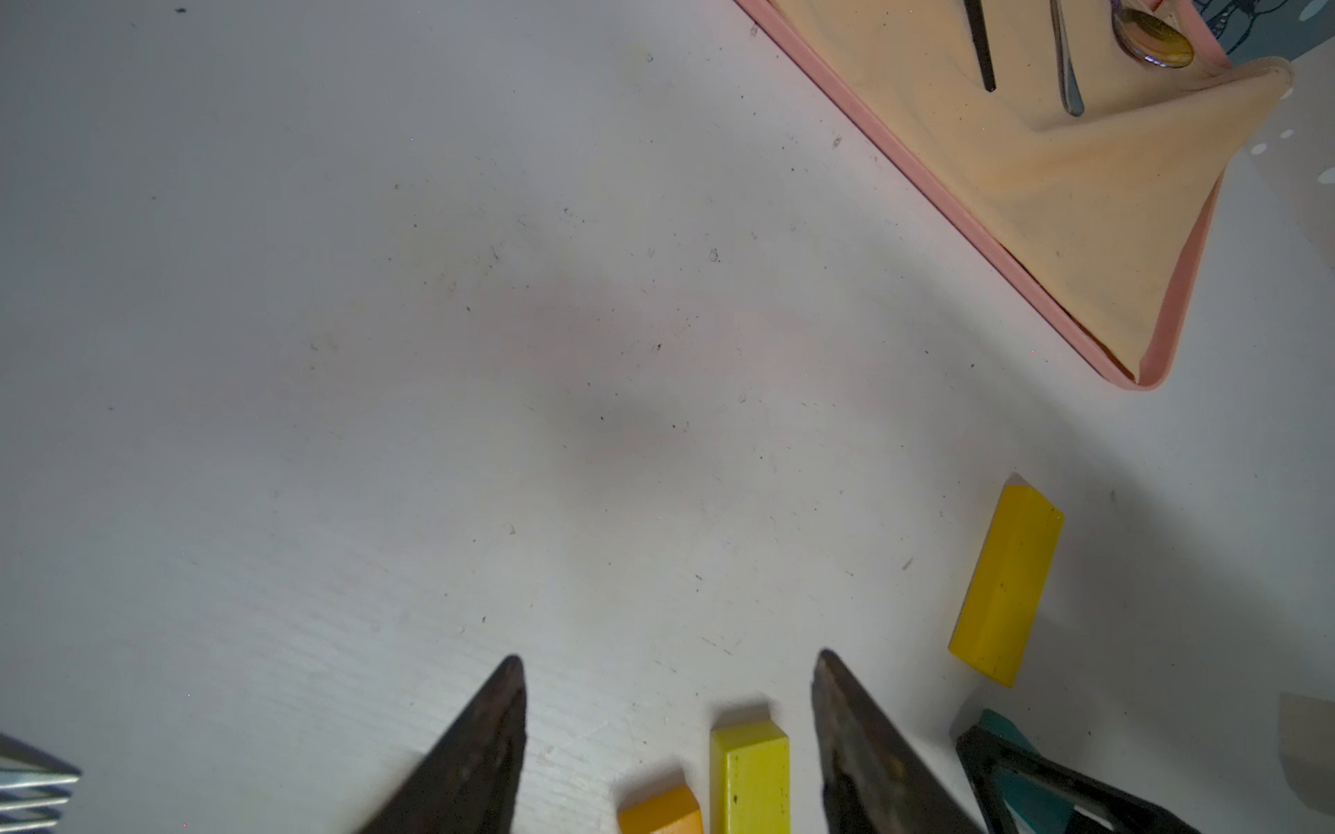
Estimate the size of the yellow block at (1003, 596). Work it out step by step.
Real size: about 9.0 cm
Edges: (979, 670), (1039, 493)
Size in the image = sqrt((1039 - 979)^2 + (670 - 493)^2) = 187 px
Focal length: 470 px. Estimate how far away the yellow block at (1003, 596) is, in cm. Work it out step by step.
Depth = focal length * real size / size in the image = 470 * 9.0 / 187 = 22.6 cm
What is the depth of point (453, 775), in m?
0.066
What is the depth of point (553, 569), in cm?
17.5
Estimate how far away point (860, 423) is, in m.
0.225
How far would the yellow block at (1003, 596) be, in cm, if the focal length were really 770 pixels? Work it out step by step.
Depth = focal length * real size / size in the image = 770 * 9.0 / 187 = 37.1 cm
